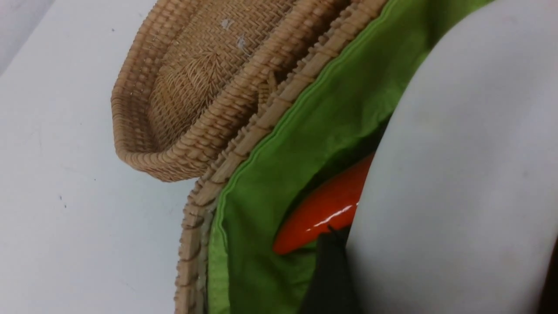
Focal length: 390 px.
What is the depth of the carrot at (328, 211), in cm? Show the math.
Real span ≈ 2.5 cm
Endpoints: (315, 190), (339, 228)
Apparent span = √((339 − 315)² + (228 − 190)²) = 45 px
Depth = focal length × real span ÷ apparent span = 390 × 2.5 ÷ 45 = 21.7 cm
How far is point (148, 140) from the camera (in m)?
0.280
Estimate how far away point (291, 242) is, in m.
0.222
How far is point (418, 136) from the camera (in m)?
0.086
